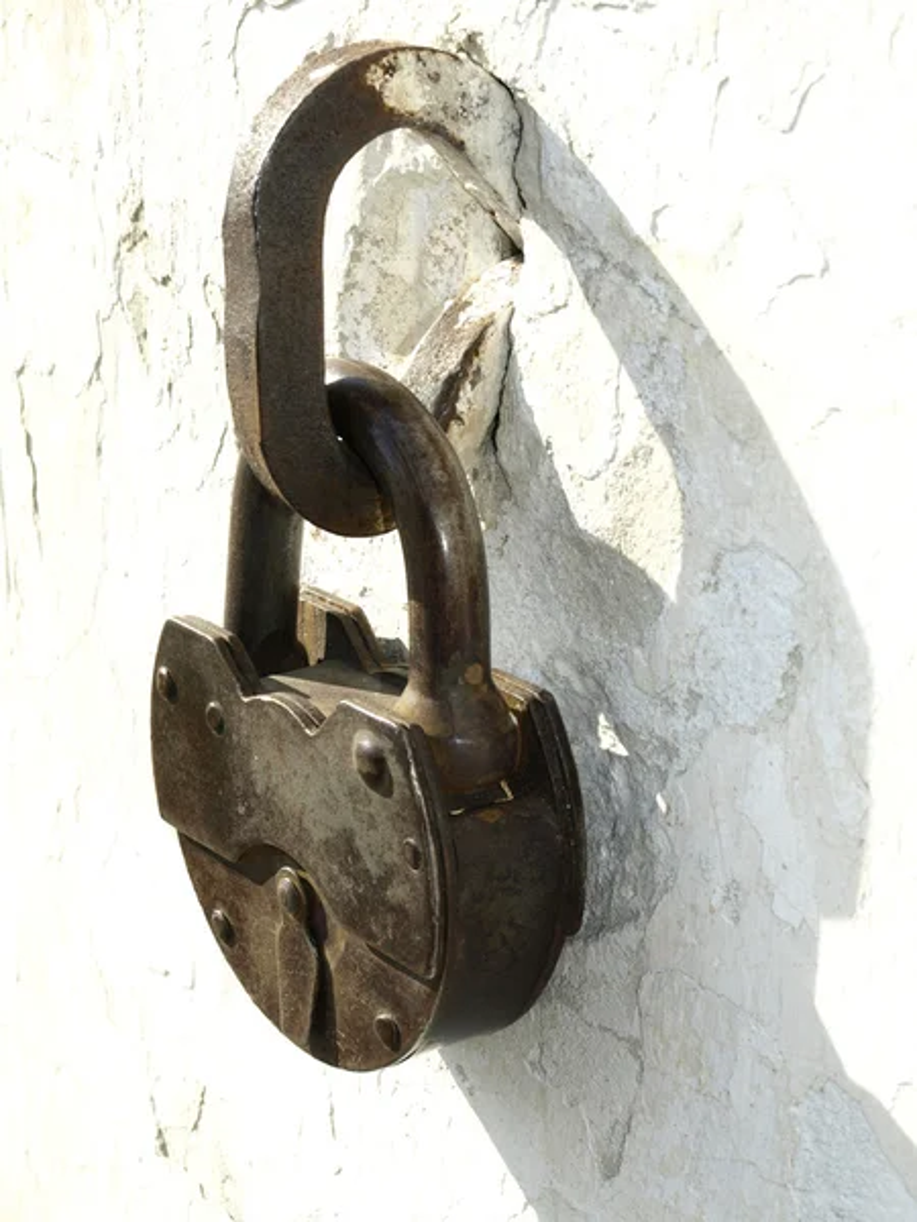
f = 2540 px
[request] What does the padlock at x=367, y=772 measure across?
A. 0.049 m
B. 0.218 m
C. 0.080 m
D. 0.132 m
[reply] C
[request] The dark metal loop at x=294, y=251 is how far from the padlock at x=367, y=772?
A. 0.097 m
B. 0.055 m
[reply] A
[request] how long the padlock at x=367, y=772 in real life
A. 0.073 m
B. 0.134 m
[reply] B
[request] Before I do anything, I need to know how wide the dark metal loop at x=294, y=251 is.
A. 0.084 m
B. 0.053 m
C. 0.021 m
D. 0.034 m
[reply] B
